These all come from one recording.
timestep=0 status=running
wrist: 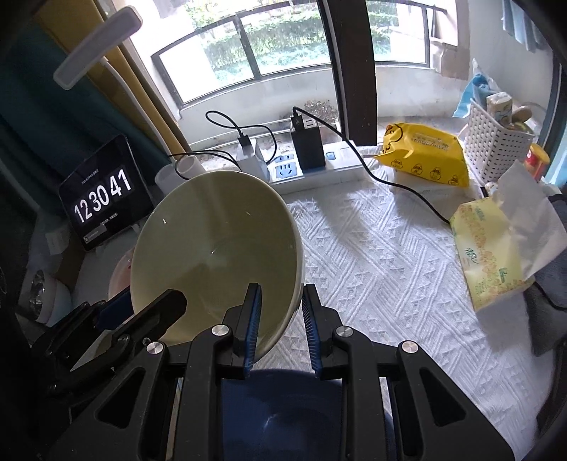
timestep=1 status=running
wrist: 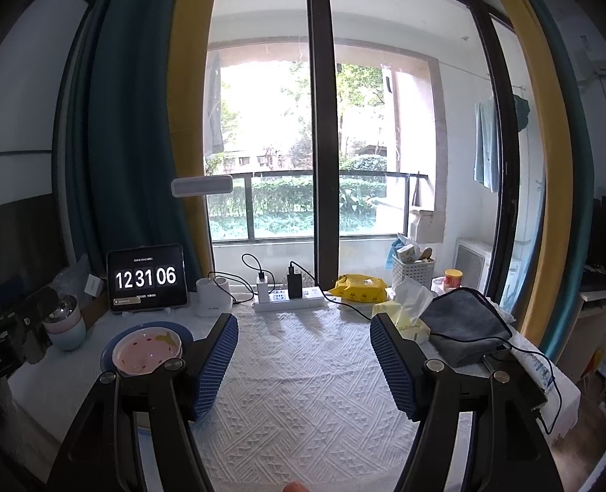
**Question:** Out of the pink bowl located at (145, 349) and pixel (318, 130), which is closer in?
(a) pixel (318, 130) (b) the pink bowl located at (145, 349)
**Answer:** (b)

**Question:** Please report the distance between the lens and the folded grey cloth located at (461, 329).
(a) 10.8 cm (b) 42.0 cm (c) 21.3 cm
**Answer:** (b)

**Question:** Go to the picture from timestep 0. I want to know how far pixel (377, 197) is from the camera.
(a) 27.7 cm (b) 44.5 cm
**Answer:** (a)

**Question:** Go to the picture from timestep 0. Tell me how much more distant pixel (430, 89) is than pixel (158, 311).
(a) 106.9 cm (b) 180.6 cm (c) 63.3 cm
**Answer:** (a)

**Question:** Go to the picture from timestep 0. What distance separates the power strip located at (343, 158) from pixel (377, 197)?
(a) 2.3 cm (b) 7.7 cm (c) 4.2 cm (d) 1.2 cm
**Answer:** (b)

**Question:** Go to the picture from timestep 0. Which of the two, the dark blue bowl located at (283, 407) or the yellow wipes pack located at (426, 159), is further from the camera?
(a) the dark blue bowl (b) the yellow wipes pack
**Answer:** (b)

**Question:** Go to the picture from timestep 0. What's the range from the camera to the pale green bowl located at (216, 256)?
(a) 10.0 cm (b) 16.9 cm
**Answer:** (b)

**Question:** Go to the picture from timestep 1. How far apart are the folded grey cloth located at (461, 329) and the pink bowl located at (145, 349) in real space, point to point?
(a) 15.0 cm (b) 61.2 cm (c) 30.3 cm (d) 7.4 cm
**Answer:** (b)

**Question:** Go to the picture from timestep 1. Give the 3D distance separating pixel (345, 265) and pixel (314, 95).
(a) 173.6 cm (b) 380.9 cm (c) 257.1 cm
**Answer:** (a)

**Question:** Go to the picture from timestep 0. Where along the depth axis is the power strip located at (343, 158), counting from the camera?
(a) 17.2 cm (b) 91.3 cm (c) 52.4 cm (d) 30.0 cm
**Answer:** (d)

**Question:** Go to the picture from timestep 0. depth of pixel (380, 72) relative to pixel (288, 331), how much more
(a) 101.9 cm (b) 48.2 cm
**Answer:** (a)

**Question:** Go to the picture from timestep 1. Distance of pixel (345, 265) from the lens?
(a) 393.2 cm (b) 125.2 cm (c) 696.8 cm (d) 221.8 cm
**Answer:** (d)

